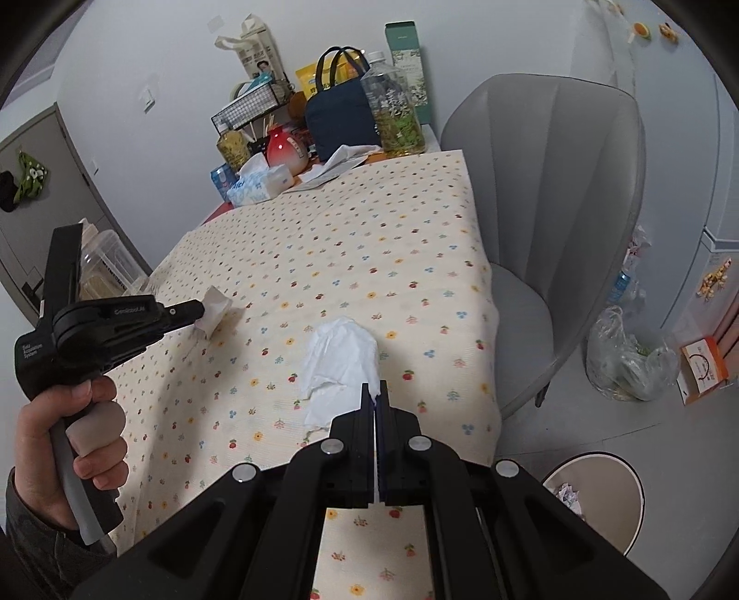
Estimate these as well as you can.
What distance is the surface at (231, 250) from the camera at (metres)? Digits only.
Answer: 0.430
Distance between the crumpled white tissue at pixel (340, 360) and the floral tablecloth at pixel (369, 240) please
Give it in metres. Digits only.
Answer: 0.190
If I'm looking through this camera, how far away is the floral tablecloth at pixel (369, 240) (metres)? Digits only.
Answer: 0.311
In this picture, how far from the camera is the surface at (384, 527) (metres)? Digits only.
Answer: 0.123
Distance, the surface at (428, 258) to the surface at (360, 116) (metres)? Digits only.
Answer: 0.453
